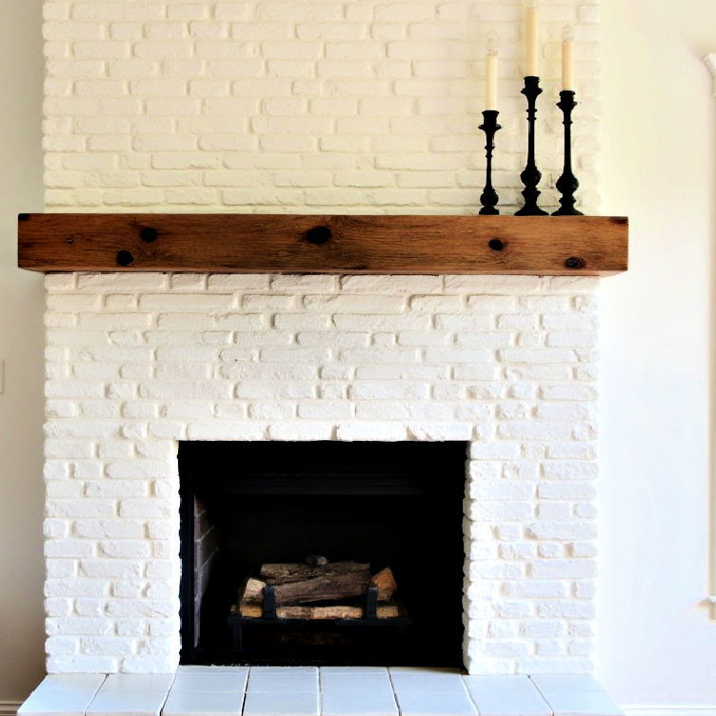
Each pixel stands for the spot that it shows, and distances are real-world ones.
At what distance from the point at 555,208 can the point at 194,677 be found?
176 cm

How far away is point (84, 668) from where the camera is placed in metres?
2.61

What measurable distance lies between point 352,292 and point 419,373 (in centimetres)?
31

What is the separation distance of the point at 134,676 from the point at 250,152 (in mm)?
1598

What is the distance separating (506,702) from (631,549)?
75 cm

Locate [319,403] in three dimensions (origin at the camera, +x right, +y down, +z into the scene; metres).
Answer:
(-0.12, 0.13, 2.63)

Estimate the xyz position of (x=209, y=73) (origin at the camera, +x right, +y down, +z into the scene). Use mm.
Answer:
(-444, -853, 2601)

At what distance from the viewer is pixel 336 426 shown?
103 inches

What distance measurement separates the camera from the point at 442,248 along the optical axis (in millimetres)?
2460

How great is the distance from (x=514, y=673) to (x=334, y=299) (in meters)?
1.24

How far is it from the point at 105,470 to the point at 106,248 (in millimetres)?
679

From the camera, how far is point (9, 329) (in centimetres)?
282

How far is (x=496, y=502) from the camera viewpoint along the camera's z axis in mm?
2681

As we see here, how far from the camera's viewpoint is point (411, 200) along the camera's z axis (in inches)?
104

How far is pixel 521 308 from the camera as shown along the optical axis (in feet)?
8.77

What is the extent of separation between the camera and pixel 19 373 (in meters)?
2.82

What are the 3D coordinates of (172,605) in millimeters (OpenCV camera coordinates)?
(-556, 740, 2628)

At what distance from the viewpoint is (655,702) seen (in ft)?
9.76
